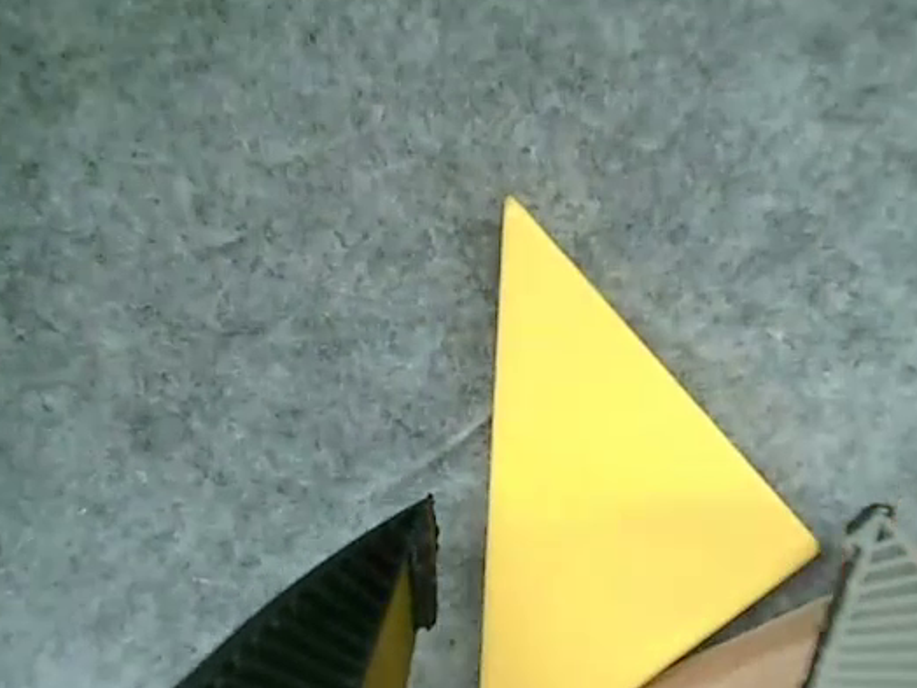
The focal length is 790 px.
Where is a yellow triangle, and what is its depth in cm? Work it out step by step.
Position in the image: (639, 531)
Edges: (491, 498), (791, 513)
Span in the image = √((791 - 491)² + (513 - 498)²) = 300 px
Physical span ≈ 4.4 cm
Distance = focal length × physical span / span in the image = 790 × 4.4 / 300 = 11.6 cm
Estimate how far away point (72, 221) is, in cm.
12.7
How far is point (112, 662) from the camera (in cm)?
14.1
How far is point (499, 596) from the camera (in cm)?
12.5
